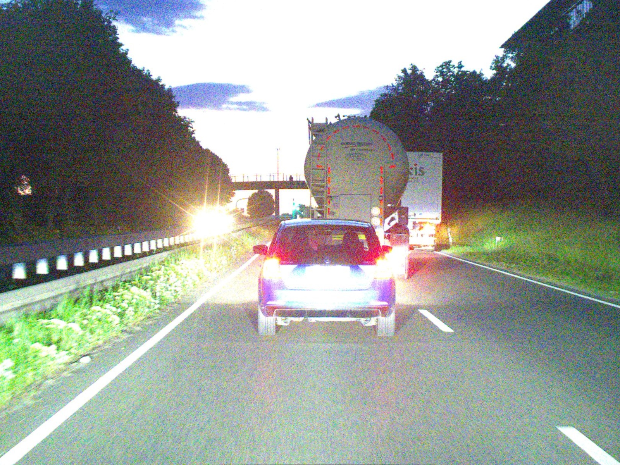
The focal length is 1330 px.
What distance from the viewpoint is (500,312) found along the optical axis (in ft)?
68.6

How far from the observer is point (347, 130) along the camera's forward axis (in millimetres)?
30281

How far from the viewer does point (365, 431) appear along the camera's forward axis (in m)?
9.34

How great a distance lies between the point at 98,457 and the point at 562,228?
1630 inches

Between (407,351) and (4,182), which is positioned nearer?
(407,351)

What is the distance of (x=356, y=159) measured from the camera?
3027 cm

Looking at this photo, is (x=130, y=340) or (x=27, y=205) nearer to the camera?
(x=130, y=340)

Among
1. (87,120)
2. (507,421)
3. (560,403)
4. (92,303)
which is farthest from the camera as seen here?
(87,120)

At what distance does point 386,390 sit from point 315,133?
19.4m

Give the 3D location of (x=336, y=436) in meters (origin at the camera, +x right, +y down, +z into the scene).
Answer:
(0.19, 1.40, 9.16)

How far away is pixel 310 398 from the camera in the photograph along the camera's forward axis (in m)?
11.0

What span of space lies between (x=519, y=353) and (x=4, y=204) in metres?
57.3

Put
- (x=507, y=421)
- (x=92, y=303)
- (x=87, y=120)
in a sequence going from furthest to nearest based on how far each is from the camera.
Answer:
1. (x=87, y=120)
2. (x=92, y=303)
3. (x=507, y=421)

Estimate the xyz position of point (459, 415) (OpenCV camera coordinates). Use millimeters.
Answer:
(1129, 1374, 10022)

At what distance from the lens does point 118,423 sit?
9560mm

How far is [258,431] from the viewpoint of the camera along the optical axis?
9.27m

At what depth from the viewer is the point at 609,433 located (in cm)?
933

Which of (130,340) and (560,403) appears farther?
(130,340)

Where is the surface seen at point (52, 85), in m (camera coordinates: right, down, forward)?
(-13.06, -7.41, 67.32)

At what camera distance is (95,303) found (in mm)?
14644

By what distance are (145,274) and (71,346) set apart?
884 cm

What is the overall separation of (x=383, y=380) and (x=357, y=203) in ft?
59.0

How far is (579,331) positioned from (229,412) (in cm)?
851
